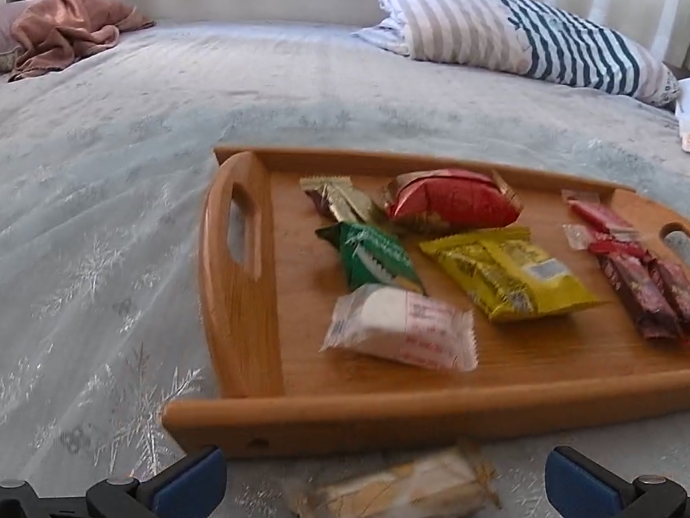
Which side of the tan wafer pack at (392, 505), left or right from the camera's view, is nearer to the yellow pack at (509, 271) for a hand to reach in? -> Right
Does nudging the white pack at (398, 326) on its left side, as the camera sees it, move it farther or closer, relative to the yellow pack at (509, 271)? -> Closer
